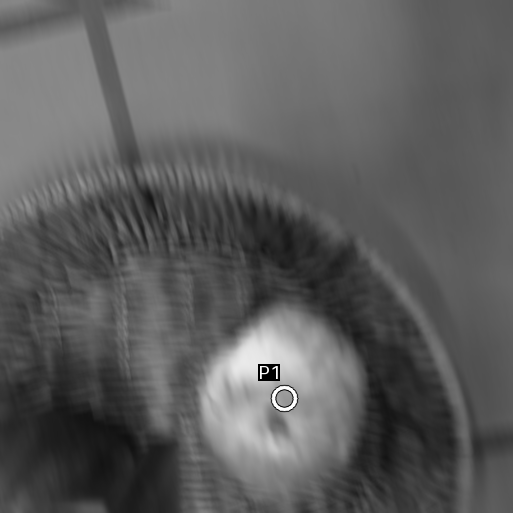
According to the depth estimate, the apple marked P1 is 215 millimetres from the camera.
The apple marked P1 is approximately 70 millimetres in width.
